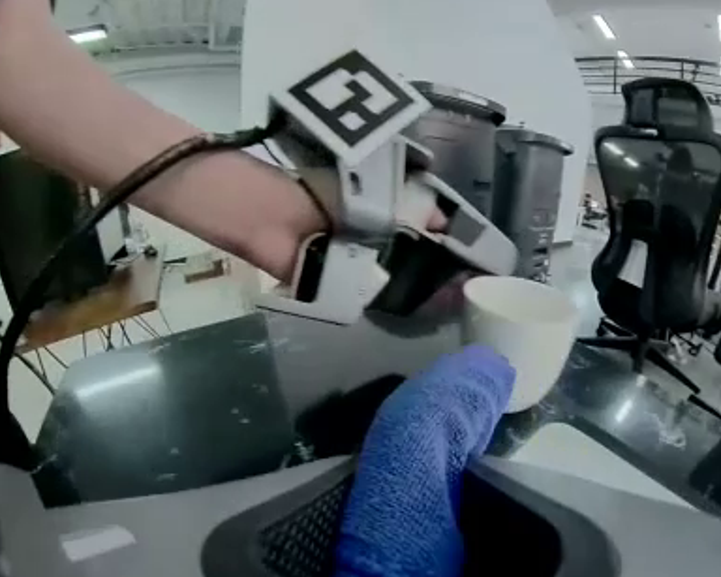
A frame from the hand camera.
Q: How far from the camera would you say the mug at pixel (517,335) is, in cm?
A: ~15.0 cm
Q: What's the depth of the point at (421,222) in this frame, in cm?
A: ~16.7 cm
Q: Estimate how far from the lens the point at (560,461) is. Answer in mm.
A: ~134 mm
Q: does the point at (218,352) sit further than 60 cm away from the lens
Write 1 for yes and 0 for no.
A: 0
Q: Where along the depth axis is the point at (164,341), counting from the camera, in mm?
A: ~279 mm
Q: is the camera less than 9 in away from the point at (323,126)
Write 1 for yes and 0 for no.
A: 1
